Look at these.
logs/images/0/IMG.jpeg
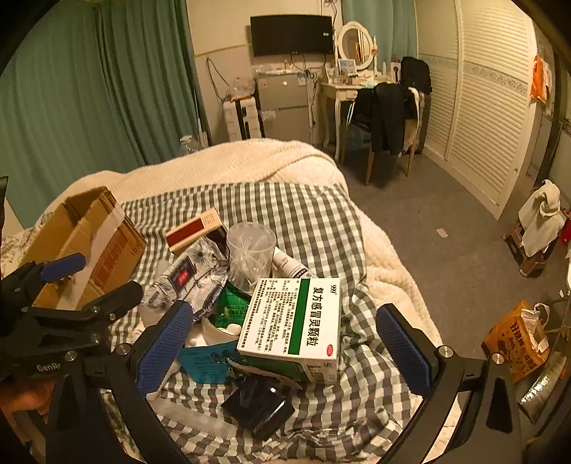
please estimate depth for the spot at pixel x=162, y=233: Around 38 centimeters.
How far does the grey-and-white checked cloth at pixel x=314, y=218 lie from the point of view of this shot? Close to 35 centimeters.
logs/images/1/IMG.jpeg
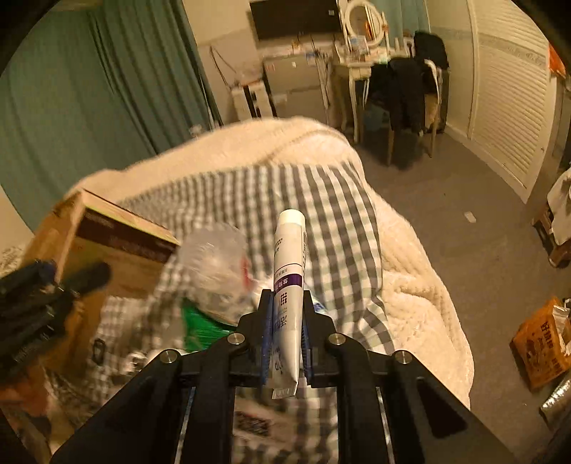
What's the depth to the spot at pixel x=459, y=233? The spot at pixel x=459, y=233 sits about 91 centimeters away.
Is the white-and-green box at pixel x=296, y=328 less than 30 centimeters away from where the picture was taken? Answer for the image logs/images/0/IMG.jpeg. Yes
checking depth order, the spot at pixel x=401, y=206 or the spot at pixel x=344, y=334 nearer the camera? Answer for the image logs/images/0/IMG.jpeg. Should be the spot at pixel x=344, y=334.
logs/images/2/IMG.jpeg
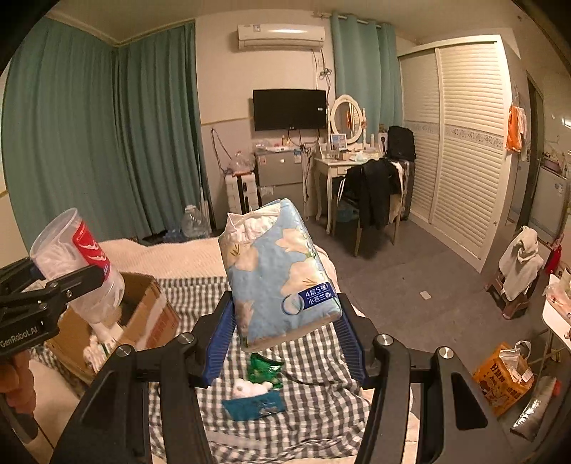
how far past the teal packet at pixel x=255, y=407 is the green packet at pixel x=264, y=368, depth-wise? The gap is 7 centimeters.
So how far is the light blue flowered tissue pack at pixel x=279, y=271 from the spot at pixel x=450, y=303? Best guess: 164 centimeters.
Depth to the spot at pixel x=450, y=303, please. Its depth is about 118 centimeters.
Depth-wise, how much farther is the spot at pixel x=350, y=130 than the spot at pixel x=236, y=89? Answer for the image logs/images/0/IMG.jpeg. 45 centimeters more distance.
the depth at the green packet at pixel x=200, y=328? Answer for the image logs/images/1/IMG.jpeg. Around 19 centimeters.
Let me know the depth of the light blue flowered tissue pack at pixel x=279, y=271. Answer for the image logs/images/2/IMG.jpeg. 10 centimeters or so.
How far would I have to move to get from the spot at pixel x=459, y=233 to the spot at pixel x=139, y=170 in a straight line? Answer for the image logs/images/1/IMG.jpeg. Best guess: 144 centimeters.
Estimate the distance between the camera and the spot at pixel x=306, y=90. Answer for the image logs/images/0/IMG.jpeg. I'd say 149 centimeters.
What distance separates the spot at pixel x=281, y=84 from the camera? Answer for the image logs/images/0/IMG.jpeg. The spot at pixel x=281, y=84 sits about 142 centimeters away.
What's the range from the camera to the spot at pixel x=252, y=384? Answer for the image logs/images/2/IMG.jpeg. About 34 centimeters.
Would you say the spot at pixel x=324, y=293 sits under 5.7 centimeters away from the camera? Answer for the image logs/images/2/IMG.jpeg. No
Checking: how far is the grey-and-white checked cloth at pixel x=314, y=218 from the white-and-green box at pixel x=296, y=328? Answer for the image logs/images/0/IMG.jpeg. About 22 centimeters, straight-line.
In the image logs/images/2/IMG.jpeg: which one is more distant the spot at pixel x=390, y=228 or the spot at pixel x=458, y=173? The spot at pixel x=390, y=228 is the farther one.
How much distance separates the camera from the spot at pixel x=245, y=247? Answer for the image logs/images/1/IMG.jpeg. The depth is 19 centimeters.
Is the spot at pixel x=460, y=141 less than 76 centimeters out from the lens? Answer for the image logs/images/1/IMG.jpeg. No
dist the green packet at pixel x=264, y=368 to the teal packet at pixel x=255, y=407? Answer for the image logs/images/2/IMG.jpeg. Just about 8 centimeters.
